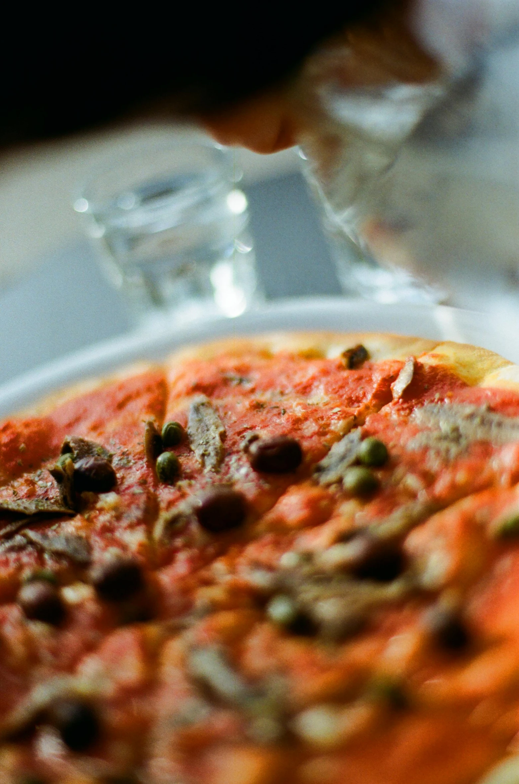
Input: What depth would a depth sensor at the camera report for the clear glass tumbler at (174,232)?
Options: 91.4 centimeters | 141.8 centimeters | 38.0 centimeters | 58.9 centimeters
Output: 58.9 centimeters
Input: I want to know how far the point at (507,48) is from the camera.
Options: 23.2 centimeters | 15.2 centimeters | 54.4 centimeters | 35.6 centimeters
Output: 35.6 centimeters
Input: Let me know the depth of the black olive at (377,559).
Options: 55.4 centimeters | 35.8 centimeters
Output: 35.8 centimeters
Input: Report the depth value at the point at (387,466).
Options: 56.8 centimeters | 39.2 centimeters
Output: 39.2 centimeters
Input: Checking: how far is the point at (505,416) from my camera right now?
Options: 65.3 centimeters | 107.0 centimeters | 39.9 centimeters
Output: 39.9 centimeters
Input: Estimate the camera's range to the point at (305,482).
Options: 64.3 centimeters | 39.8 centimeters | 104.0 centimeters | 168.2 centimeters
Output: 39.8 centimeters
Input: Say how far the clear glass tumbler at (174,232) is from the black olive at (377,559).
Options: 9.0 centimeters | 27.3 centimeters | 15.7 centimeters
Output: 27.3 centimeters
